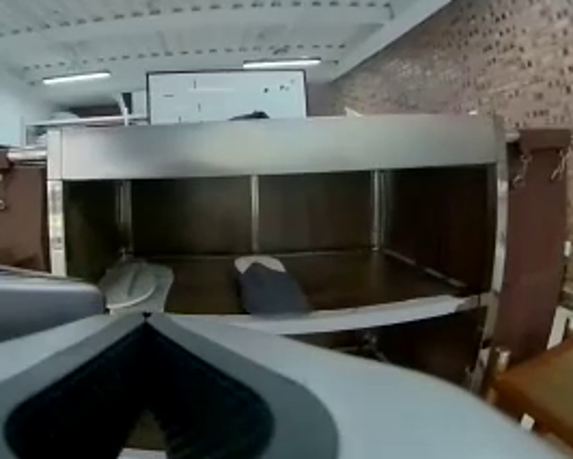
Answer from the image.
Prompt: Along the viewing direction, how far away is the point at (304, 24)?
Response: 13.0 ft.

Prompt: Along the viewing direction, how far away is the point at (100, 44)?
Response: 11.4 ft.

Prompt: Along the viewing direction, how far away is the point at (238, 52)?
Response: 15.1 ft.

Prompt: Along the viewing direction, how far away is the point at (201, 3)?
Response: 10.0 ft.

Prompt: Along the viewing direction, how far away is the point at (1, 11)?
Response: 6.8 ft.

Prompt: Along the viewing direction, how far away is the point at (414, 1)?
Response: 10.7 ft.

Prompt: What is the direct line distance between the point at (201, 3) and the point at (1, 11)?
Response: Straight line: 7.9 ft.

Prompt: What's the depth to the point at (362, 244)?
Response: Close to 3.3 ft.

